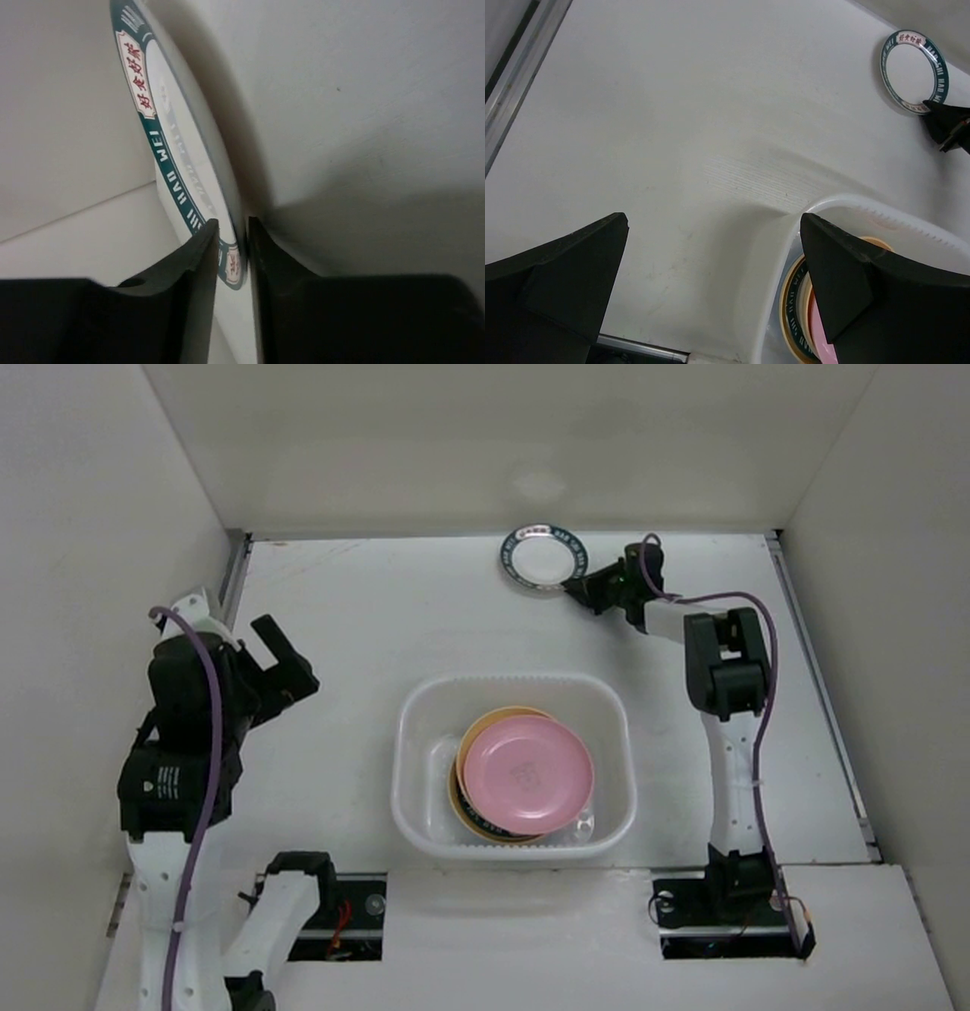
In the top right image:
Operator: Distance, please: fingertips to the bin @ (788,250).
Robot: 20.9 centimetres.
